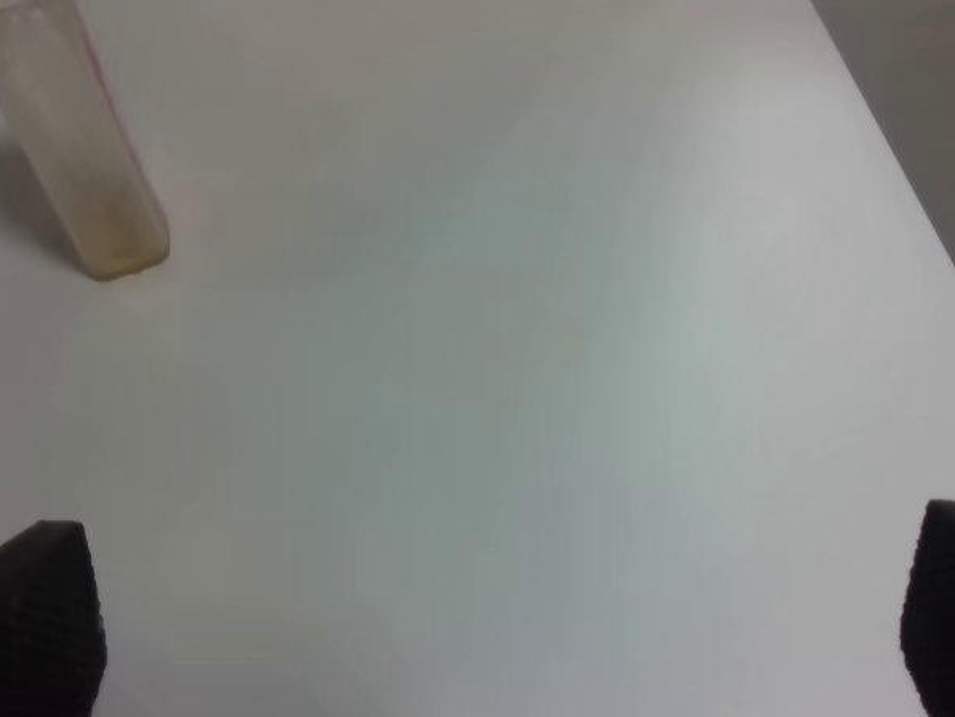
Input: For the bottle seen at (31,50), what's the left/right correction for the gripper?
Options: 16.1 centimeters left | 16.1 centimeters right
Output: 16.1 centimeters left
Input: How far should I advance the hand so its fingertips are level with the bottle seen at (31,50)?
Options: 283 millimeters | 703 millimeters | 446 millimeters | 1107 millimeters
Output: 283 millimeters
